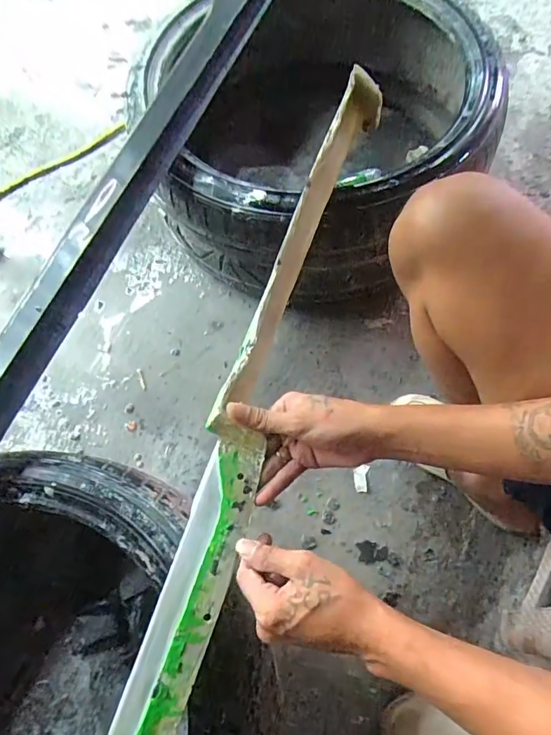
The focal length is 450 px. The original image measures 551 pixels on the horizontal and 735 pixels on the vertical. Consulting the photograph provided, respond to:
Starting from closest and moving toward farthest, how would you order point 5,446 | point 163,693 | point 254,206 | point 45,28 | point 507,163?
point 163,693, point 254,206, point 5,446, point 507,163, point 45,28

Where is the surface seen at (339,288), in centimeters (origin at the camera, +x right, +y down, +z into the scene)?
(11.0, -13.2, 76.5)

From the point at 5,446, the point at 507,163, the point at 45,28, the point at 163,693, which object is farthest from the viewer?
the point at 45,28

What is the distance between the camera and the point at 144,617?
689 mm

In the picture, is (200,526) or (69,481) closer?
(200,526)

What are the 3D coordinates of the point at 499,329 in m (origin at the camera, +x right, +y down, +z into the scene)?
(0.190, -0.032, 0.374)

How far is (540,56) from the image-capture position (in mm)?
1031

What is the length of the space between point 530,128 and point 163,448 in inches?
39.26

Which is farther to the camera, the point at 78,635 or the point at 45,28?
the point at 45,28

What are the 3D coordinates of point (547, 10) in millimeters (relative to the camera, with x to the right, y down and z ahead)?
(654, -855, 1076)

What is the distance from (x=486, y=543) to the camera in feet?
2.194

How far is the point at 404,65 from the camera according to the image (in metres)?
0.995

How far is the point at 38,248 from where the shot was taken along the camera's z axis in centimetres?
105.1

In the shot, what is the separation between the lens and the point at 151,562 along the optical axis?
0.497 meters

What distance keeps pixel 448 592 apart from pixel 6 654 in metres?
0.648

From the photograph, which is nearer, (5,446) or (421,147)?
(5,446)

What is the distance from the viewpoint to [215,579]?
404mm

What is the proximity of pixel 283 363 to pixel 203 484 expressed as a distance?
398 mm

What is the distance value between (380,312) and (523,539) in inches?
17.33

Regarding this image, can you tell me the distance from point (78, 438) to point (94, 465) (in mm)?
282

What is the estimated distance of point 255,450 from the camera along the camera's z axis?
1.437 ft

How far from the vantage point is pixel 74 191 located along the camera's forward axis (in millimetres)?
1081

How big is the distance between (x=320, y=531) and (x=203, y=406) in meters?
0.296
